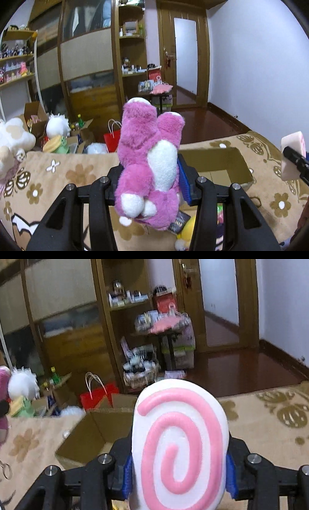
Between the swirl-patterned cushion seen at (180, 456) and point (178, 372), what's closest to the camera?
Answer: The swirl-patterned cushion seen at (180, 456)
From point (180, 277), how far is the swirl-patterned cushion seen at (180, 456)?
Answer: 6.3 ft
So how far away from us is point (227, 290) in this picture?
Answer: 5.6 ft
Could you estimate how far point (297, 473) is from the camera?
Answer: 0.2 ft
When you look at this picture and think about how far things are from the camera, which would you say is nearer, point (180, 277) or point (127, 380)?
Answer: Point (127, 380)
